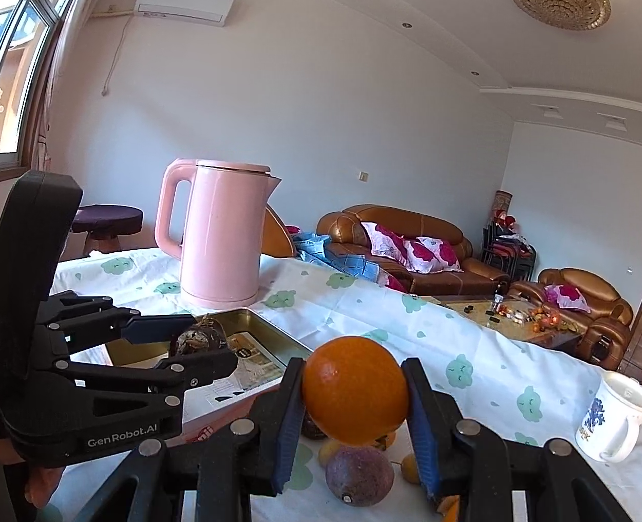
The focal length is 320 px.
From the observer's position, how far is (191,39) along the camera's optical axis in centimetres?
190.7

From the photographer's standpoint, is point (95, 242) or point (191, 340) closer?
point (191, 340)

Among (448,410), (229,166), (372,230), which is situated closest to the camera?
(448,410)

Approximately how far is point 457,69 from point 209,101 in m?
2.924

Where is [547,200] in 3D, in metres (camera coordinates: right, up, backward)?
(3.090, 0.908, -3.485)

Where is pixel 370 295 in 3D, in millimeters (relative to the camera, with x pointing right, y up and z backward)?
(83, -57, -526)

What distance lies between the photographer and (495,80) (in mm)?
3033

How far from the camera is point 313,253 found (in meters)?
1.551

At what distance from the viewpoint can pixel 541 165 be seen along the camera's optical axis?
3566 millimetres

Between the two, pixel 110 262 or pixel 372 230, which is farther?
pixel 372 230

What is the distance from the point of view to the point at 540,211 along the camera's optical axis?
3594 mm

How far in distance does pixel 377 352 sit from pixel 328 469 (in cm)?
15.5

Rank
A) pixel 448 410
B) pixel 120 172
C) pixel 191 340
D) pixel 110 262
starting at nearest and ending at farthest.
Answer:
1. pixel 448 410
2. pixel 191 340
3. pixel 110 262
4. pixel 120 172

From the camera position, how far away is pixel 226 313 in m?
0.377

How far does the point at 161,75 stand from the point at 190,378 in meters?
2.608

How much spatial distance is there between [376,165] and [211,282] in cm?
288.9

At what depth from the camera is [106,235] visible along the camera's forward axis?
66.05 inches

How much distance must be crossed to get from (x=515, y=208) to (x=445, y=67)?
2.259 m

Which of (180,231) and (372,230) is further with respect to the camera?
(372,230)

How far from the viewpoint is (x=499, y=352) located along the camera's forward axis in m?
0.409

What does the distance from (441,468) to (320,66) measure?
9.950ft

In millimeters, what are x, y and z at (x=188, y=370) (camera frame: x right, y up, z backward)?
(-70, -55, -148)

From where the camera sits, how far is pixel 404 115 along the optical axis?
3.048 metres
